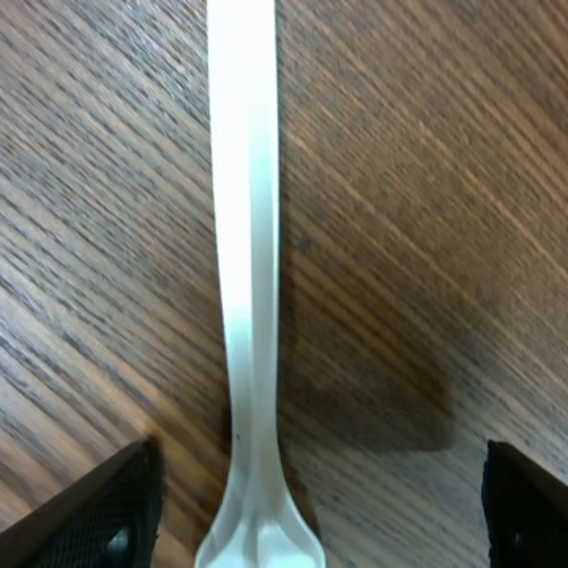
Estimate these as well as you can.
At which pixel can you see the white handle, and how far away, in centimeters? [248, 237], 9 centimetres
